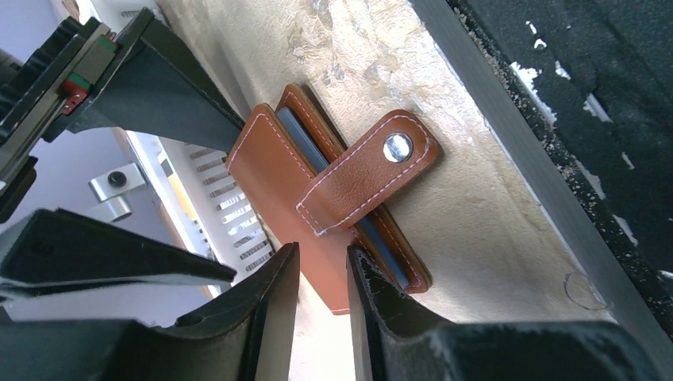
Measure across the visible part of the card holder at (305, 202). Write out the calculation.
Physical size ~ 9.8 cm
Edge pixels: (284, 93), (428, 287)
Size in the image = sqrt((428 - 284)**2 + (287 - 93)**2) = 242 px
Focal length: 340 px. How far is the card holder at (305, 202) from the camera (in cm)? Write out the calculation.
Distance from the camera = focal length * physical size / size in the image = 340 * 9.8 / 242 = 13.8 cm
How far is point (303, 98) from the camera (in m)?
0.14
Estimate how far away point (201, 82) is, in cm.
16.6
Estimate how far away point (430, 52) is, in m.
0.10
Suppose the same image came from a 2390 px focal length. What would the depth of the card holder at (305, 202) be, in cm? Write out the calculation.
Distance from the camera = focal length * physical size / size in the image = 2390 * 9.8 / 242 = 96.8 cm
